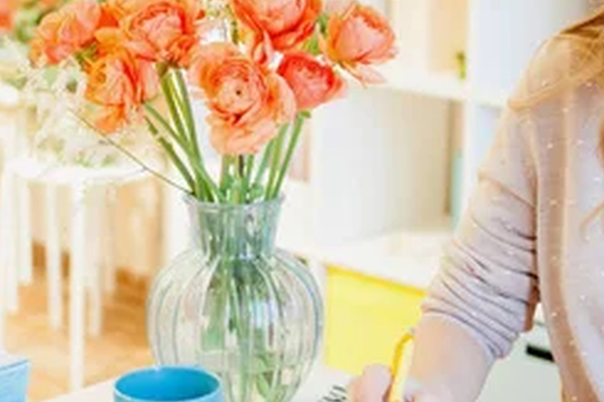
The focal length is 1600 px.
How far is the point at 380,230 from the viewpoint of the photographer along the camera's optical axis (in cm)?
310

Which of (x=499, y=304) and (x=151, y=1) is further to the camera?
(x=499, y=304)

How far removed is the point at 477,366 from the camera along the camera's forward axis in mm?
1611

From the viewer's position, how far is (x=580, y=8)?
282cm

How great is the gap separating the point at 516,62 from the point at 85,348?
155 centimetres

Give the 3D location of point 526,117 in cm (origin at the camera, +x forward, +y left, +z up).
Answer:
(170, -24, 9)

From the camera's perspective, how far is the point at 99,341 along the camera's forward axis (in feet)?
12.9

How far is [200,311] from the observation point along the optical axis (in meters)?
1.49

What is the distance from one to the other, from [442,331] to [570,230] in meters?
0.17

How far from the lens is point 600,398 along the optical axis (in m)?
1.63

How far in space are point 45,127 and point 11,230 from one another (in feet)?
7.65

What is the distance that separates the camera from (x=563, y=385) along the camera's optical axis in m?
1.72

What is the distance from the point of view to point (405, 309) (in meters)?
2.83

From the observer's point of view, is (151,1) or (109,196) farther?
(109,196)

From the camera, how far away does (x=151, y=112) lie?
1.48 metres

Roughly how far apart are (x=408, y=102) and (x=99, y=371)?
3.57 ft

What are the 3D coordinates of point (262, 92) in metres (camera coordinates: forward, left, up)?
(1.36, 0.03, 0.09)

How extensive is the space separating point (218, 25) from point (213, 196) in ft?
0.55

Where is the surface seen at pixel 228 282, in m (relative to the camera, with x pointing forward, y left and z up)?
(1.49, 0.07, -0.08)

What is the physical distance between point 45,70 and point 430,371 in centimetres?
50
